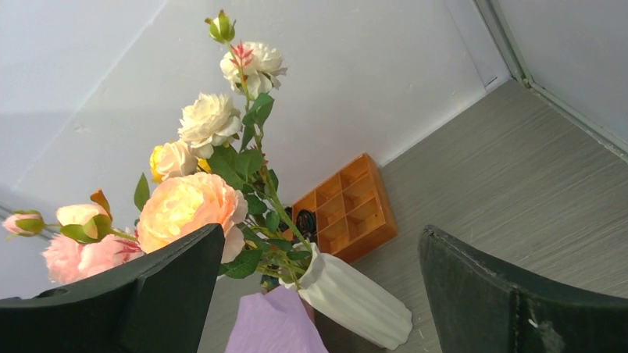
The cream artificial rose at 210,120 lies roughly 9in from the fingertips.
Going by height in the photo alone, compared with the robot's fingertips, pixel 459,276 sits lower.
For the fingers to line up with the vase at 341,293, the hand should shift 1in right.
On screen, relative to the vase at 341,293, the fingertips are higher.
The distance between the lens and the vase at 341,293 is 18in.
